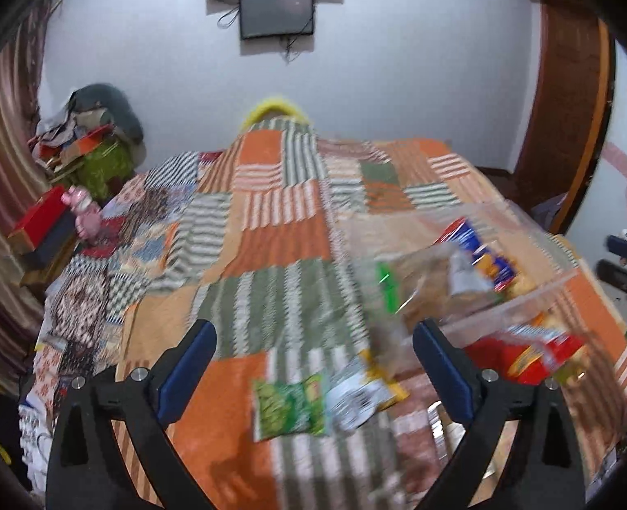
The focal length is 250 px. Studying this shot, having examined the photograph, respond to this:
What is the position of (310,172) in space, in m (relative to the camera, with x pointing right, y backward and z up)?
(-0.007, -0.563, 0.192)

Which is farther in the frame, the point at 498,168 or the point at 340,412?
the point at 498,168

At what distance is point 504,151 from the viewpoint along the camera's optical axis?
65.13 inches

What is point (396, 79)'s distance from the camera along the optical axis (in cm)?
122.8

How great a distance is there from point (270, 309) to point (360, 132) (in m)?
1.53

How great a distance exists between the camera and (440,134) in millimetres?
1534

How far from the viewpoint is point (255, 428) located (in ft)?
0.58

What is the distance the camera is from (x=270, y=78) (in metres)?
1.16

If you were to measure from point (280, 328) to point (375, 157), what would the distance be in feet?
1.90

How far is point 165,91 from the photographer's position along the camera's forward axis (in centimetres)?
105.2

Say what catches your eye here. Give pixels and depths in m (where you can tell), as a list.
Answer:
- wooden door (568,110)
- white-and-yellow packet (362,396): 0.186 m
- patchwork quilt (274,233)
- red snack packet (536,355)
- blue packet (483,249): 0.234 m
- green snack packet (289,408): 0.181 m

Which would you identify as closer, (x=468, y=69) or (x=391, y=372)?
(x=391, y=372)

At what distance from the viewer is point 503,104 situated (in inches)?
52.09

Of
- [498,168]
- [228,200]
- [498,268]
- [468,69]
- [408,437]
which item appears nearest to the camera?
[408,437]

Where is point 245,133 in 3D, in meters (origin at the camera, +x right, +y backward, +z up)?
(-0.209, -0.691, 0.373)

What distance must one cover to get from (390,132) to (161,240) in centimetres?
152.9

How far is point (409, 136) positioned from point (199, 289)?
1.71 metres

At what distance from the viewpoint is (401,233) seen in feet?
1.21
